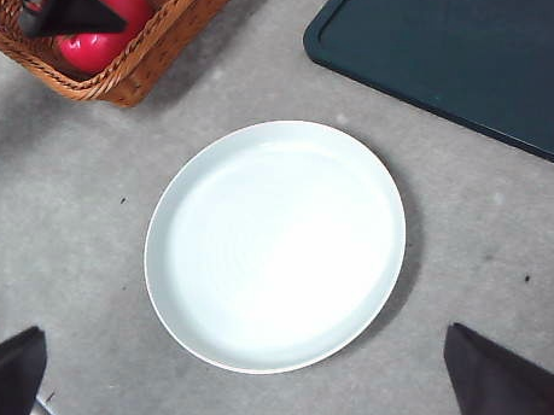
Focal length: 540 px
[INFO] the tomato range from camera: 452 millimeters
[INFO] the plate span across: 184 millimeters
